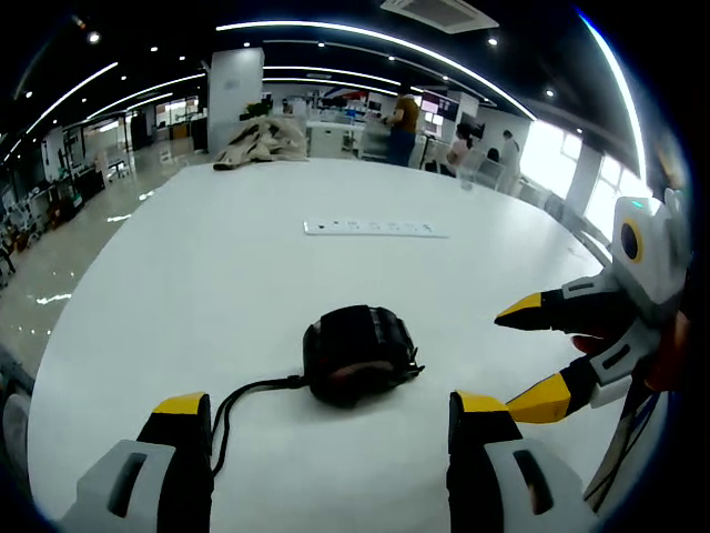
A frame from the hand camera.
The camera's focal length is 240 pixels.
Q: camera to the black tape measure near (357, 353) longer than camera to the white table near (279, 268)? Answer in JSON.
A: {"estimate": false}
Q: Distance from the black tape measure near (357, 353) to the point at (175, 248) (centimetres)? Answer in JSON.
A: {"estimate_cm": 35.8}
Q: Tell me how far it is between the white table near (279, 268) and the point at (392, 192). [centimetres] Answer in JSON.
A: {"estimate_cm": 45.6}
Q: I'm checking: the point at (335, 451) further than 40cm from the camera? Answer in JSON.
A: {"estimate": false}
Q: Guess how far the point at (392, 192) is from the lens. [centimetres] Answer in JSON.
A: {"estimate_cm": 63.1}
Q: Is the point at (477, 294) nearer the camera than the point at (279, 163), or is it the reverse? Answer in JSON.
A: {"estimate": "point at (477, 294)"}
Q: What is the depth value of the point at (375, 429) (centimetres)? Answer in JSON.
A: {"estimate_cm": 17.7}
